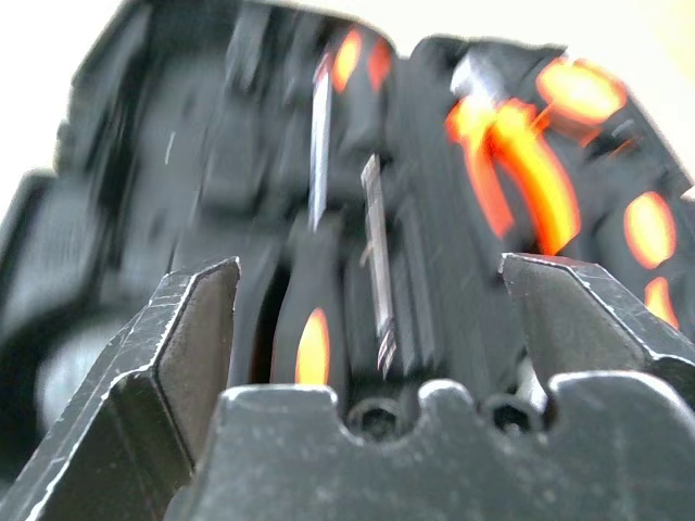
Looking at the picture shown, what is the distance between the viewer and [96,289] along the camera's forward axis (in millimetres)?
140

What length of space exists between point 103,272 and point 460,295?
12.7cm

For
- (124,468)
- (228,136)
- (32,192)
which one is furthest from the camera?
(228,136)

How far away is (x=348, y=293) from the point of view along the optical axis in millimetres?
155

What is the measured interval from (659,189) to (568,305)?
0.167 meters

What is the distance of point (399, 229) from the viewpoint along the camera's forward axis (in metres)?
0.172

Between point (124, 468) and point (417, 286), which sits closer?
point (124, 468)

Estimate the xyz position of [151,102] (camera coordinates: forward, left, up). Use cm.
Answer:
(19.4, 8.9, 7.3)

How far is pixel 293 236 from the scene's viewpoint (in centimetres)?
16.4

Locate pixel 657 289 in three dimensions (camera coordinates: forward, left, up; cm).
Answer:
(16.4, -12.2, -1.2)

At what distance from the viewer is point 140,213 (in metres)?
0.162

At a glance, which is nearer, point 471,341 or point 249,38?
point 471,341

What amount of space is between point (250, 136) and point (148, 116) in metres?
0.047

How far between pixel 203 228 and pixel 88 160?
52 mm

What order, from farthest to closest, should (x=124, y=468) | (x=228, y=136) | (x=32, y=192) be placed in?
(x=228, y=136), (x=32, y=192), (x=124, y=468)

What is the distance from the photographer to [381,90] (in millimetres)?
205

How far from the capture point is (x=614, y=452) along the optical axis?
4.3 centimetres

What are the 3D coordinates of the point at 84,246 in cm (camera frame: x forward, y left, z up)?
(14.5, 9.0, 0.4)

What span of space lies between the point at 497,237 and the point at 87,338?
0.150m

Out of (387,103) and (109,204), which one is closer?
(109,204)

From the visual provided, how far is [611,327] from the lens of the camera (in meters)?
0.063

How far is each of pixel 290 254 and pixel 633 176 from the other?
0.542 feet

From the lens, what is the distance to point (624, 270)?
0.169 m
